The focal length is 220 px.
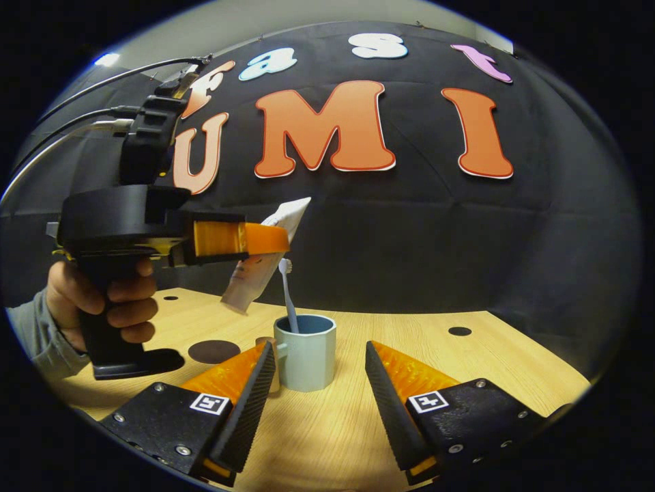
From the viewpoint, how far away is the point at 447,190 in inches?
16.25

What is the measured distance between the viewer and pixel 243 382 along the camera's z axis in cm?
8.6

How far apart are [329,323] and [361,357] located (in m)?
0.098

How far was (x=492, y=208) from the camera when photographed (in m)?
0.387

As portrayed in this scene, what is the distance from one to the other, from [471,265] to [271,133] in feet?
1.983

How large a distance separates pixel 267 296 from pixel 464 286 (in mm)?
511

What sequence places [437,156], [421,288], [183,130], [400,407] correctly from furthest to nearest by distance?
[183,130] > [421,288] > [437,156] > [400,407]

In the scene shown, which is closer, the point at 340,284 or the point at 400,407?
the point at 400,407

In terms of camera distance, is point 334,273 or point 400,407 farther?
point 334,273

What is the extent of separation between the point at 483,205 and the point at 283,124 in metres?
0.521

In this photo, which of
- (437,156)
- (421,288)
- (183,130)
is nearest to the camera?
(437,156)

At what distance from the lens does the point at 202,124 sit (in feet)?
1.720

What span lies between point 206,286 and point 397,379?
27.10 inches

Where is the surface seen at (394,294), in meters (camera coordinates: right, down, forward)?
(0.160, 0.129, 0.491)

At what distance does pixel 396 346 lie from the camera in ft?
1.030

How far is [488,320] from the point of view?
36.0 cm

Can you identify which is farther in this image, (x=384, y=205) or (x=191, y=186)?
(x=191, y=186)

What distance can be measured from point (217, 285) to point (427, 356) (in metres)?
0.603

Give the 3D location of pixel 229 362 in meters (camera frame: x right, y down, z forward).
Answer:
(-0.058, 0.079, 0.105)

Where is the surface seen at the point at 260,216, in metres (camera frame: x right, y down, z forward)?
(-0.167, -0.084, 0.532)

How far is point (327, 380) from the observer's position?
21.3cm

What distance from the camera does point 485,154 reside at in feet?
1.176

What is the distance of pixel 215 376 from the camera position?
8.6cm
